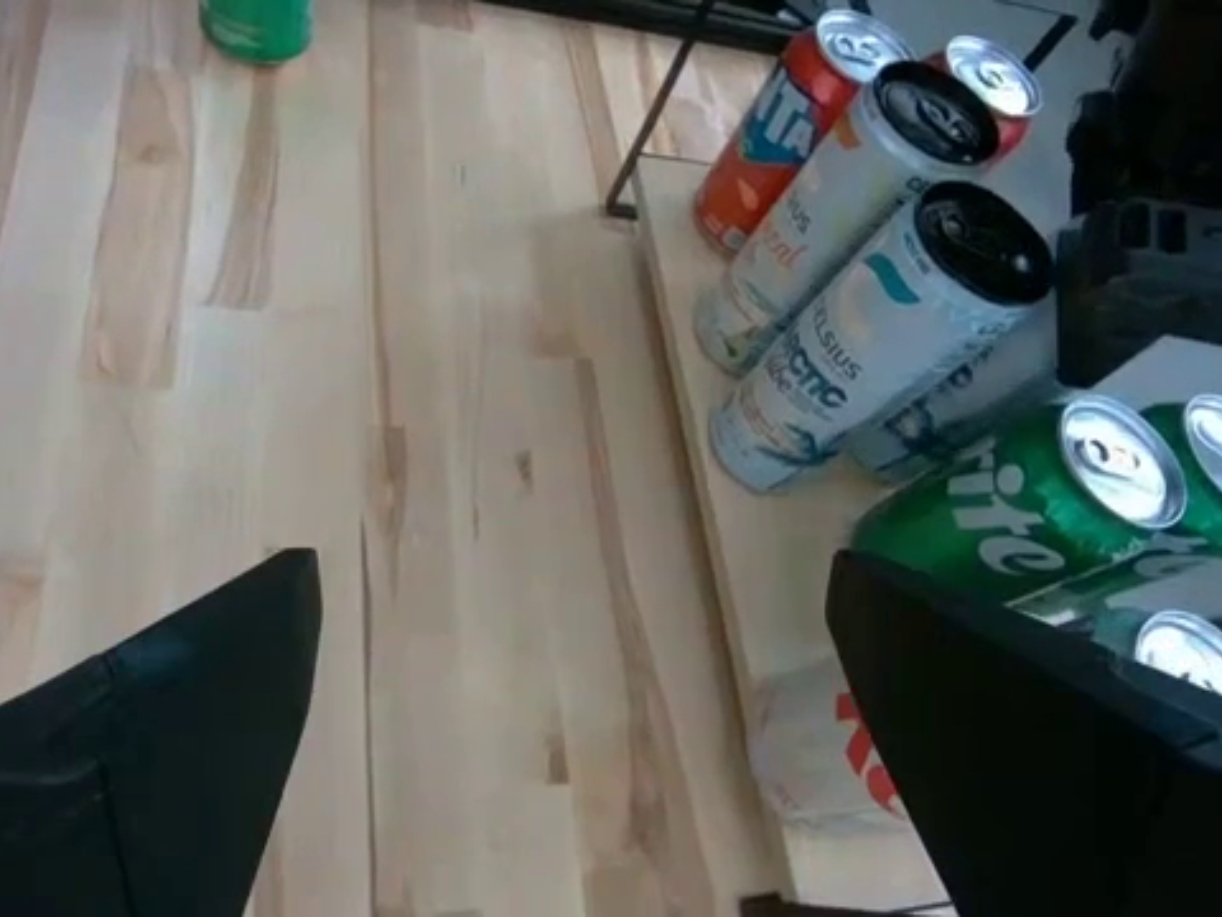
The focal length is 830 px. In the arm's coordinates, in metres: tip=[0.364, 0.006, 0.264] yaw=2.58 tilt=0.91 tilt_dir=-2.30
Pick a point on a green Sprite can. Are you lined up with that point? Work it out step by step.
Green Sprite can: at (1052, 497)
Spot straight below the gripper: (399, 825)
Error right in the image ≈ 0.211 m
Error up in the image ≈ 0.098 m
Image right, in the arm's axes = (cos(yaw), sin(yaw)) = (cos(2.58), sin(2.58)) = (-0.846, 0.533)
Image up, in the arm's axes = (-sin(yaw), cos(yaw)) = (-0.533, -0.846)
Move = error right * image right + error up * image up = 0.211 * (-0.846, 0.533) + 0.098 * (-0.533, -0.846) = (-0.231, 0.030) m
Target = tip + move = (0.364, 0.006) + (-0.231, 0.030) = (0.133, 0.036) m
Distance to move = sqrt((-0.231)^2 + 0.030^2) = 0.233 m
Lined up (within 0.02 m)? 0.233 >= 0.02, so no
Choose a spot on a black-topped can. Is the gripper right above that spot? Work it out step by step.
Black-topped can: at (912, 138)
Spot straight below the gripper: (399, 825)
Error right in the image ≈ 0.153 m
Error up in the image ≈ 0.218 m
Image right, in the arm's axes = (cos(yaw), sin(yaw)) = (cos(2.58), sin(2.58)) = (-0.846, 0.533)
Image up, in the arm's axes = (-sin(yaw), cos(yaw)) = (-0.533, -0.846)
Move = error right * image right + error up * image up = 0.153 * (-0.846, 0.533) + 0.218 * (-0.533, -0.846) = (-0.246, -0.103) m
Target = tip + move = (0.364, 0.006) + (-0.246, -0.103) = (0.118, -0.097) m
Distance to move = sqrt((-0.246)^2 + (-0.103)^2) = 0.267 m
Lined up (within 0.02 m)? 0.267 >= 0.02, so no
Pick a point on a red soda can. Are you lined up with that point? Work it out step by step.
Red soda can: at (973, 59)
Spot straight below the gripper: (399, 825)
Error right in the image ≈ 0.235 m
Error up in the image ≈ 0.330 m
Image right, in the arm's axes = (cos(yaw), sin(yaw)) = (cos(2.58), sin(2.58)) = (-0.846, 0.533)
Image up, in the arm's axes = (-sin(yaw), cos(yaw)) = (-0.533, -0.846)
Move = error right * image right + error up * image up = 0.235 * (-0.846, 0.533) + 0.330 * (-0.533, -0.846) = (-0.375, -0.154) m
Target = tip + move = (0.364, 0.006) + (-0.375, -0.154) = (-0.011, -0.148) m
Distance to move = sqrt((-0.375)^2 + (-0.154)^2) = 0.405 m
Lined up (within 0.02 m)? 0.405 >= 0.02, so no
